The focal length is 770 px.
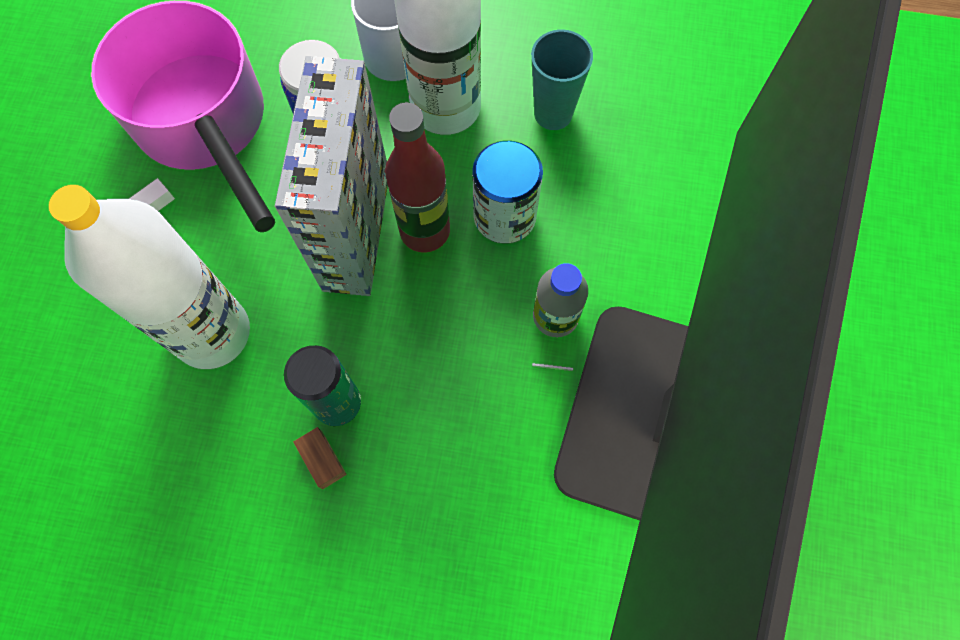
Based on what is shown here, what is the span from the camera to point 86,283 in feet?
2.049

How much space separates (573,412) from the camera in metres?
0.823

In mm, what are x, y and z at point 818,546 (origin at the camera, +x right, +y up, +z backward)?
(347, -232, -788)

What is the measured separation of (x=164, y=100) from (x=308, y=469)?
0.506 m

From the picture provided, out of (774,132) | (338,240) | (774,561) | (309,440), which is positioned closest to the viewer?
(774,561)

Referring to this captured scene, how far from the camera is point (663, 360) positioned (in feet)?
2.759

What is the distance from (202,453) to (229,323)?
145mm

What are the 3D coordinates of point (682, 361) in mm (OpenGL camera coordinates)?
(189, -39, -718)

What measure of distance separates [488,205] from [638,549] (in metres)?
0.377

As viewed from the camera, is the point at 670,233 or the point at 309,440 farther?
the point at 670,233

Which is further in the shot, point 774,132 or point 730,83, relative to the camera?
point 730,83

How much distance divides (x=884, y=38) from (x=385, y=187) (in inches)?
23.32

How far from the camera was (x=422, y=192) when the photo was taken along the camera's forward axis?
2.496 feet

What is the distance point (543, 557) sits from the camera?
2.577 feet

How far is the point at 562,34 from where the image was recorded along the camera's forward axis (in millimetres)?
861

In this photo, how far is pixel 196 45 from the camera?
960 millimetres

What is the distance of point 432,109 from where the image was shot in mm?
897
